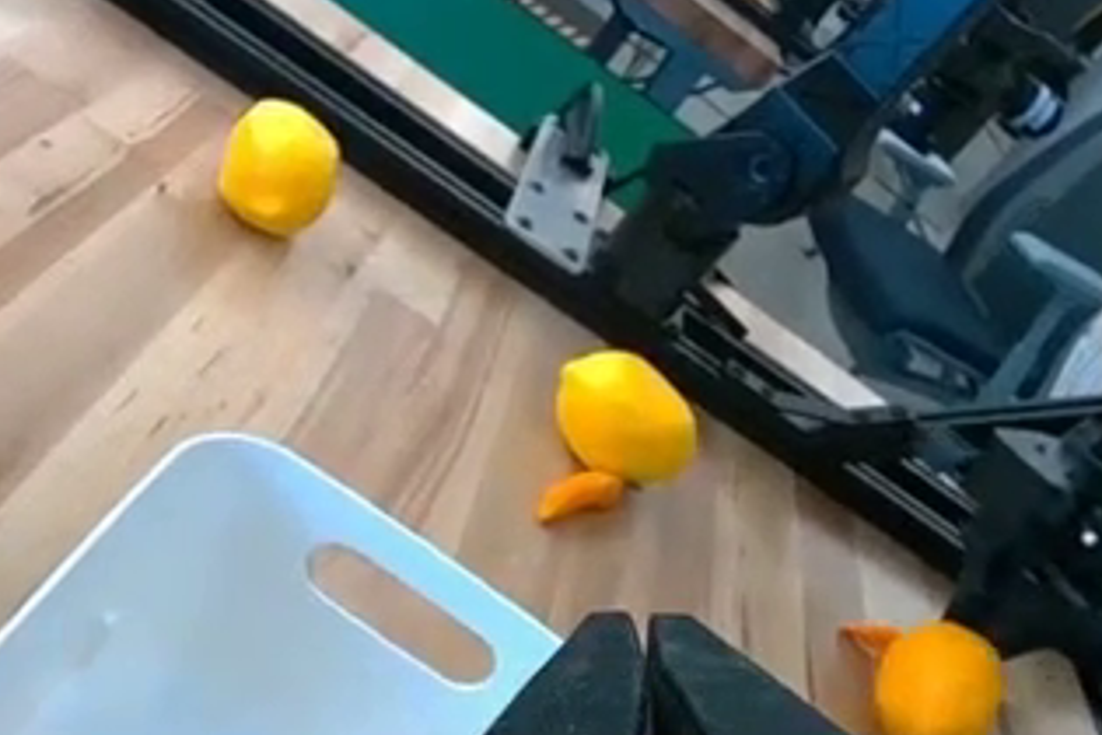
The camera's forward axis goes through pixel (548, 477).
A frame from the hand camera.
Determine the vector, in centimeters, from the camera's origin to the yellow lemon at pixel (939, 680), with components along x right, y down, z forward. (17.6, 9.2, 50.6)
